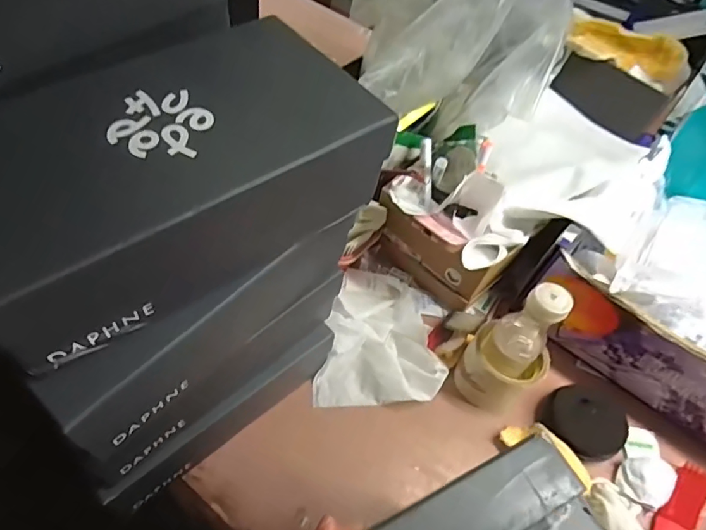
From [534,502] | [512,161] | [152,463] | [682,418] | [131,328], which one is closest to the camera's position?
[534,502]

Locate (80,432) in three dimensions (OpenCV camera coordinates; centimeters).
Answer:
(-18.3, 11.2, 30.4)

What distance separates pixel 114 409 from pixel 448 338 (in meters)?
0.47

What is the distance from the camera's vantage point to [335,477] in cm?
58.2

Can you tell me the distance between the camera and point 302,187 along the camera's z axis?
357 millimetres

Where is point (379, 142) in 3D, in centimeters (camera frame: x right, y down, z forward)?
(1.7, -9.0, 38.1)

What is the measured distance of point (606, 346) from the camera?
0.66m

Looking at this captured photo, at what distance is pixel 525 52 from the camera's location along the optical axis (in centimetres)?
71.6

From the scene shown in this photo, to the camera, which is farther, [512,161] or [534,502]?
[512,161]

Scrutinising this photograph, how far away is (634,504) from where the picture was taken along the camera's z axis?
58.1 centimetres

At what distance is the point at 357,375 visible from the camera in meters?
0.64

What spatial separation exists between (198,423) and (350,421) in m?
0.20

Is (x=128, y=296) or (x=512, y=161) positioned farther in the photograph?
(x=512, y=161)

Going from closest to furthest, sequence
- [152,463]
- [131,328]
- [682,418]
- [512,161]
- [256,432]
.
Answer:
[131,328], [152,463], [256,432], [682,418], [512,161]

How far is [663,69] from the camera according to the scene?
2.555ft

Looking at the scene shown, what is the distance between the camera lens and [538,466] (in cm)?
30.6

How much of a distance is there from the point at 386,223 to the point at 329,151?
385mm

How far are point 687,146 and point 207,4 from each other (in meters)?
0.67

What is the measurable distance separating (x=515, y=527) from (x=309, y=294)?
0.915 feet

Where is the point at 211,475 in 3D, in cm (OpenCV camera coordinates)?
(-16.4, 24.3, 53.7)

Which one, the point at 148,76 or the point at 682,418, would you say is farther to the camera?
the point at 682,418

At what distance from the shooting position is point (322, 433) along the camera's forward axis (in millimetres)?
602

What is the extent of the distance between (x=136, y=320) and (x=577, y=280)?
514 millimetres
